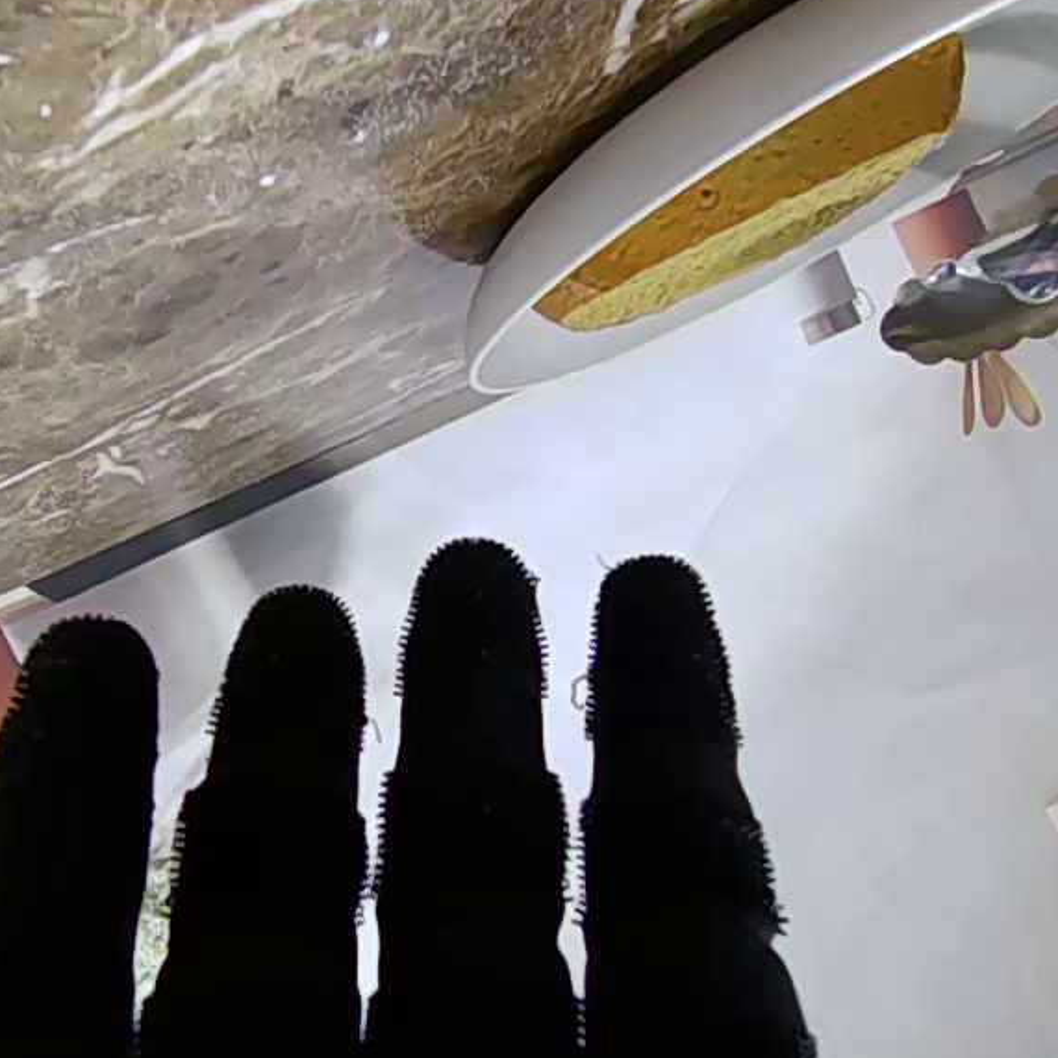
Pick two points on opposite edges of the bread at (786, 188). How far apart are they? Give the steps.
Real size ≈ 15.9 cm
Edges: (562, 325), (962, 82)
Size in pixels = sqrt((962 - 562)^2 + (325 - 82)^2) = 468 px
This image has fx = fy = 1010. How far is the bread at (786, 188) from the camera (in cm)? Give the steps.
Distance from the camera = focal length * real size / size in pixels = 1010 * 15.9 / 468 = 34.3 cm
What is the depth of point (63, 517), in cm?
44.1
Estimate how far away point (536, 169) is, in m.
0.305
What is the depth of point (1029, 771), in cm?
71.5
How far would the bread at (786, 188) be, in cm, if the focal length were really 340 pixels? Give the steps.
Distance from the camera = focal length * real size / size in pixels = 340 * 15.9 / 468 = 11.6 cm
